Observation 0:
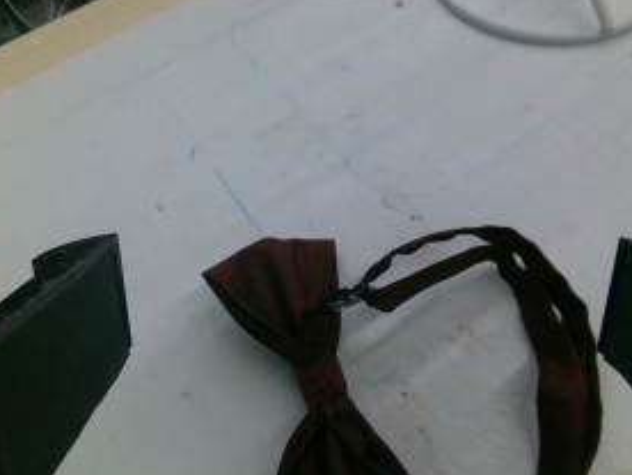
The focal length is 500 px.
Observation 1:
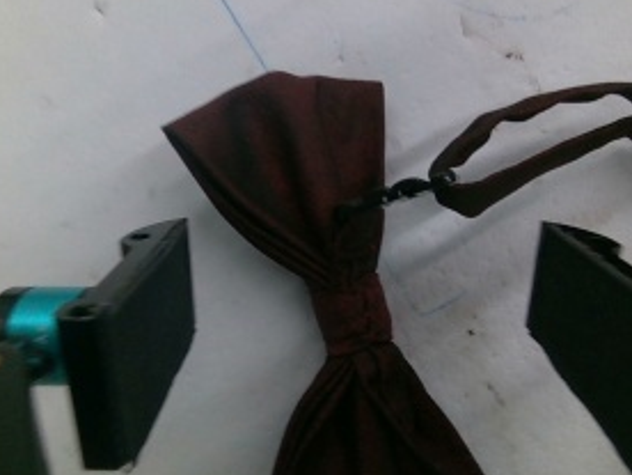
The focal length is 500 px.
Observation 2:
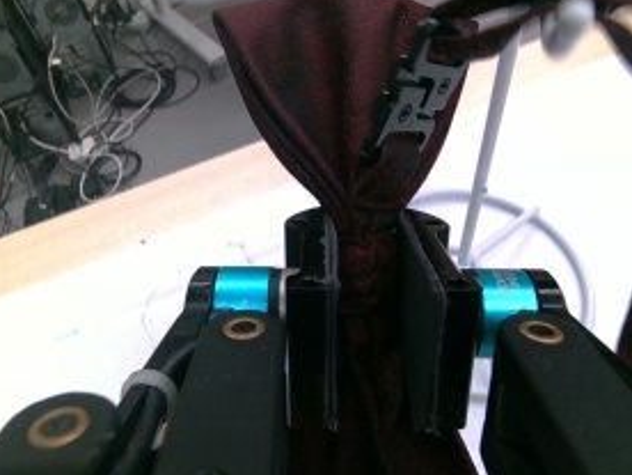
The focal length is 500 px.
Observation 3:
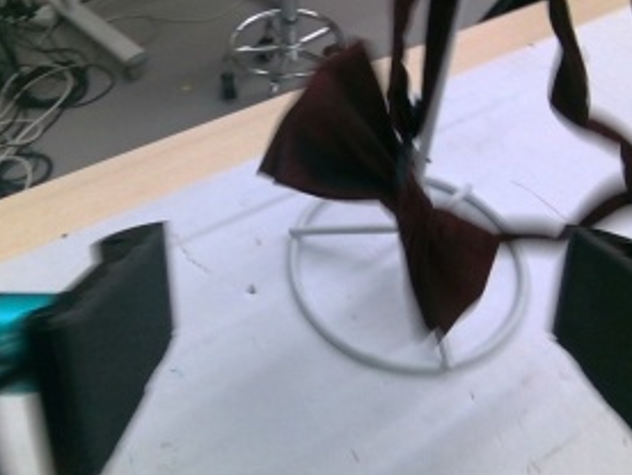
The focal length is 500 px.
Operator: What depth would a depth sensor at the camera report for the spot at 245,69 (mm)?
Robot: 1491 mm
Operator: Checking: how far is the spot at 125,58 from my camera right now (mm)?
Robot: 1420 mm
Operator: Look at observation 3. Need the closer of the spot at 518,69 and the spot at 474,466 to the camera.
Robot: the spot at 474,466
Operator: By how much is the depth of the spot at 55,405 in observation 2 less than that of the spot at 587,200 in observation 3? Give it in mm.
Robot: 266 mm
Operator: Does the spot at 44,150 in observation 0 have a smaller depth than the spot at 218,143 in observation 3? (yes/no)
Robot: yes
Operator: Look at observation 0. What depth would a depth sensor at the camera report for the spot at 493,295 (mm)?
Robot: 203 mm
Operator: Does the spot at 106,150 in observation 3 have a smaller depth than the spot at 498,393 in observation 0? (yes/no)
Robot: no
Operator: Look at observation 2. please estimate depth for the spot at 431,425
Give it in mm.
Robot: 83 mm
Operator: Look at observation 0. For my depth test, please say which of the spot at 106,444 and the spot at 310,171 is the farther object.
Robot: the spot at 310,171
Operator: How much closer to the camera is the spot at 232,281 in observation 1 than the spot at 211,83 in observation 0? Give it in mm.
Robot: 143 mm
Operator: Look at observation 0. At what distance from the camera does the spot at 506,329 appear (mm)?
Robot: 196 mm
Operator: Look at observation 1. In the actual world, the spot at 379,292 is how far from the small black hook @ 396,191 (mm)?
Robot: 24 mm
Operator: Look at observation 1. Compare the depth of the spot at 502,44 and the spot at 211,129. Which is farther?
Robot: the spot at 502,44
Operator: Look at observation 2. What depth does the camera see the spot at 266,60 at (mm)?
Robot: 95 mm
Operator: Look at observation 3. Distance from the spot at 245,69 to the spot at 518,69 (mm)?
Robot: 1204 mm
